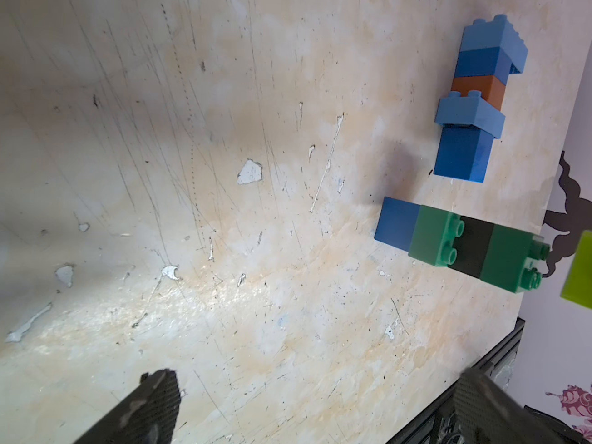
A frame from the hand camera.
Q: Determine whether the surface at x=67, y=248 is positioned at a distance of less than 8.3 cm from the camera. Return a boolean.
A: False
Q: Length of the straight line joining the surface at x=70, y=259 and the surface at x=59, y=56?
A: Around 6.2 cm.
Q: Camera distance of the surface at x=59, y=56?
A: Roughly 9.8 cm from the viewpoint.
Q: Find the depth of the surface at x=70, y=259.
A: Roughly 11.2 cm.
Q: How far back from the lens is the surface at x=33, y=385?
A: Maybe 11.5 cm.
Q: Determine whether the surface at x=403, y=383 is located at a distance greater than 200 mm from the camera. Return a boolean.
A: True
